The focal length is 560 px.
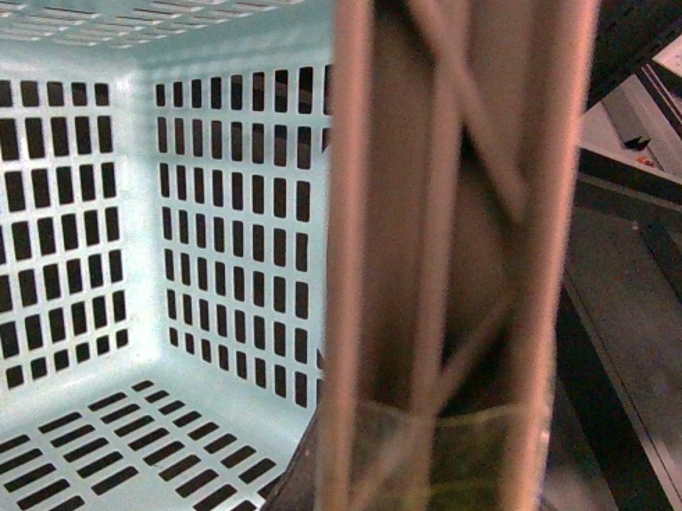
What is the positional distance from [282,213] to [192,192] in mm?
68

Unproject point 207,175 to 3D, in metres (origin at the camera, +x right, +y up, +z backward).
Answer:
(-0.074, 0.045, -0.306)

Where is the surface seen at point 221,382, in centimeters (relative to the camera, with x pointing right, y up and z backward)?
(-7.3, -7.7, -33.5)

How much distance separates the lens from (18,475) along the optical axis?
0.861 ft

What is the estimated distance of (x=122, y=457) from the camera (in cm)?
28.2

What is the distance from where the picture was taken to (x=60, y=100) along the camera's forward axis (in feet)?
0.941

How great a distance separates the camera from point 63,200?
0.983ft

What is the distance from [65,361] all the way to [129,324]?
4.4 cm

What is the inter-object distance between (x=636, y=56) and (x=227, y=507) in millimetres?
1097

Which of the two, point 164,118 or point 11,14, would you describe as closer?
point 11,14

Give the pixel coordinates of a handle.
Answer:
[459, 188]

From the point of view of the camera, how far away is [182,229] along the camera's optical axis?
1.078ft

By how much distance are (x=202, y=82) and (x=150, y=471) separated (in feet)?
0.664

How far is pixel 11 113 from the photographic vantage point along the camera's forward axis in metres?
0.268

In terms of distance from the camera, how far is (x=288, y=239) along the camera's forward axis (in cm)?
28.3

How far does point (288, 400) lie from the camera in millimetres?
306
